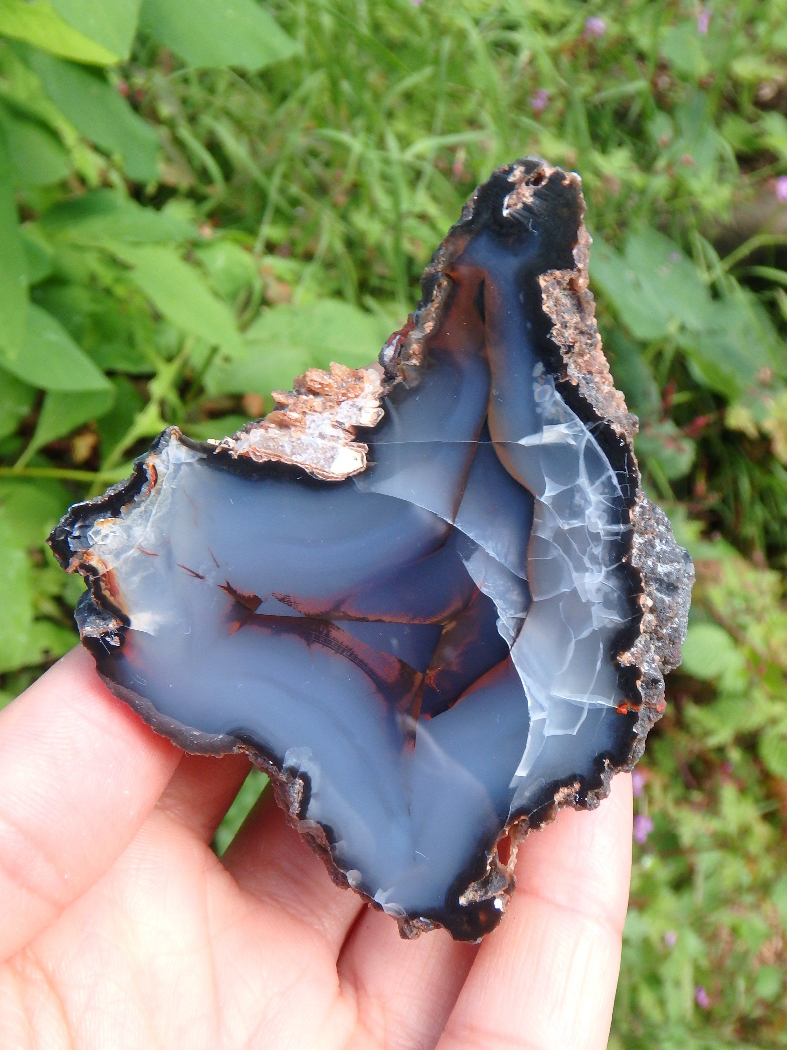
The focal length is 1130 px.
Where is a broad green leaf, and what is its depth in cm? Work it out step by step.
Position in the image: (299, 346)
Edges: (205, 379), (387, 323)
Size in the image = √((387 - 205)² + (379 - 323)²) = 190 px
Physical size ≈ 5.0 cm
Distance from the camera = focal length · physical size / size in the image = 1130 · 5.0 / 190 = 29.7 cm
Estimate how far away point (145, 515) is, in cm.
21.0
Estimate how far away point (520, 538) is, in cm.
22.2
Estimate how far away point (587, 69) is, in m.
0.398
